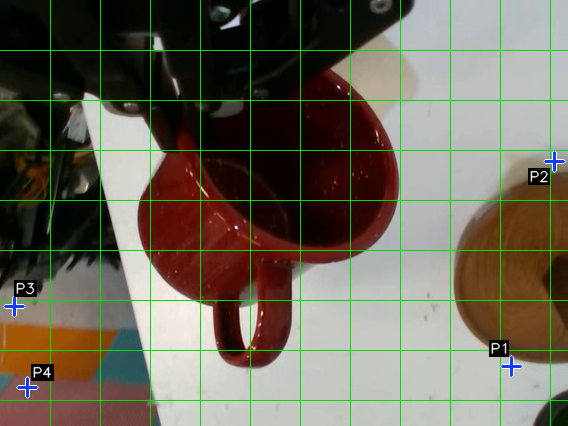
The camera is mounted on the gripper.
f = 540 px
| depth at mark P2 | 34.8 centimetres |
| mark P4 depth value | 105.4 centimetres |
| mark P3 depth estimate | 122.5 centimetres |
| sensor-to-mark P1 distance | 42.7 centimetres |
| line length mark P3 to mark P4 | 24.0 centimetres |
